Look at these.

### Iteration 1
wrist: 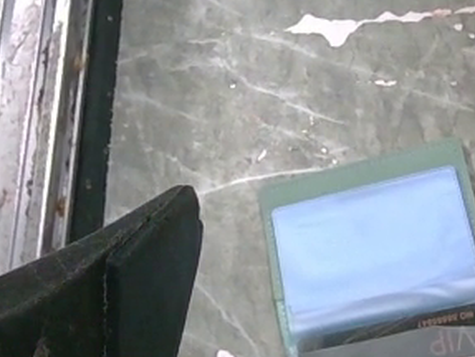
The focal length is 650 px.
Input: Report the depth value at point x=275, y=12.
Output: 0.357 m

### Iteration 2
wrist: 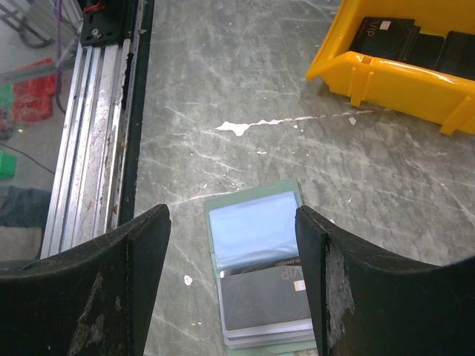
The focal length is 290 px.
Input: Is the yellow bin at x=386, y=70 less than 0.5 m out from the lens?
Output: yes
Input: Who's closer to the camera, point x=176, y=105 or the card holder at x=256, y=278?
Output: the card holder at x=256, y=278
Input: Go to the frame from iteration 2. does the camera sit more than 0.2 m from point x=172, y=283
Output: yes
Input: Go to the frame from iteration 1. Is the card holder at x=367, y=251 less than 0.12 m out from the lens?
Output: no
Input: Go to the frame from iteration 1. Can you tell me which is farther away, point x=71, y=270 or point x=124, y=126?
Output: point x=124, y=126
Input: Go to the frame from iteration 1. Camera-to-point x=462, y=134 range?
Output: 0.306 m
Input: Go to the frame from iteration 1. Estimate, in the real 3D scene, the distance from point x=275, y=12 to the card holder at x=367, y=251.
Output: 0.144 m
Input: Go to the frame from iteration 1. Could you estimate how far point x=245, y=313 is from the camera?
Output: 0.331 m
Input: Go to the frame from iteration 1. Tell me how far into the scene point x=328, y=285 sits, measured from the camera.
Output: 0.307 m
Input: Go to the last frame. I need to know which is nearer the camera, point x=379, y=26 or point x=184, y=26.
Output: point x=379, y=26
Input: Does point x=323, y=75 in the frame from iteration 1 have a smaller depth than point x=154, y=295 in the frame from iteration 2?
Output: no
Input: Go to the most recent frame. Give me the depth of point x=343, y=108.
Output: 0.317 m
